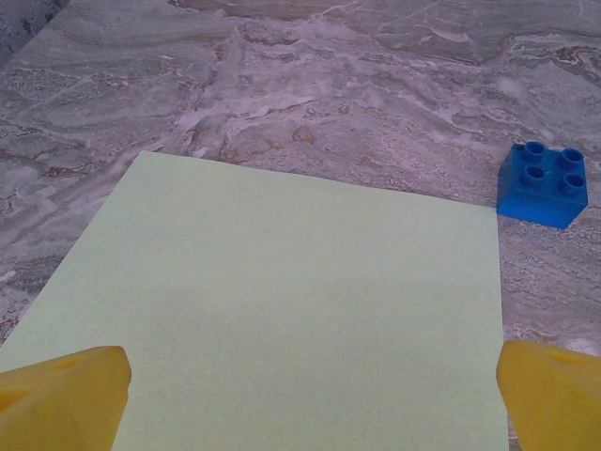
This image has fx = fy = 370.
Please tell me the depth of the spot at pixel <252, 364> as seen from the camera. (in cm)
14 centimetres
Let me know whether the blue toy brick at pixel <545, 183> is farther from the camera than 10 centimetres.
Yep
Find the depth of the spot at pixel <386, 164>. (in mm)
202 millimetres
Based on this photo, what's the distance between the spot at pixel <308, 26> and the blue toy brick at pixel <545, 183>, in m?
0.22 metres
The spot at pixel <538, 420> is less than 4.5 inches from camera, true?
Yep
